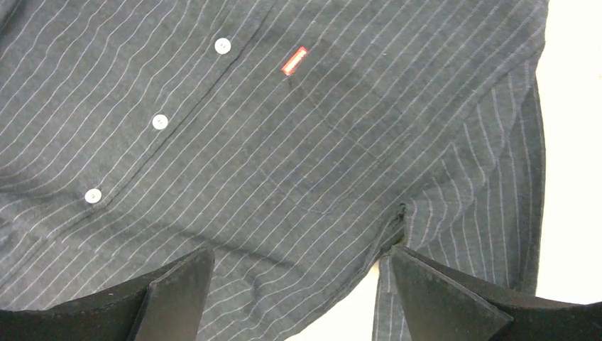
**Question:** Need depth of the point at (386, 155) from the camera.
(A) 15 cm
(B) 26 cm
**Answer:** B

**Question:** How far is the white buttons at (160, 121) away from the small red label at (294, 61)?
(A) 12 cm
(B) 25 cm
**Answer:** A

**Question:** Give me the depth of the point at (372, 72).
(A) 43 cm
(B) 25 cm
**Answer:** B

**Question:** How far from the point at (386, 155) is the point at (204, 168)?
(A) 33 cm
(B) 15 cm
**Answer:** B

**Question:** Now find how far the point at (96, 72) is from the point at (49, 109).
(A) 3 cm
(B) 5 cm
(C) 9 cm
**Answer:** B

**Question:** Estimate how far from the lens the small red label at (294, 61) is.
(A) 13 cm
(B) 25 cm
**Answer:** B

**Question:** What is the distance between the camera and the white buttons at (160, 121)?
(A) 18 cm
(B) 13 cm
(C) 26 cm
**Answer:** C

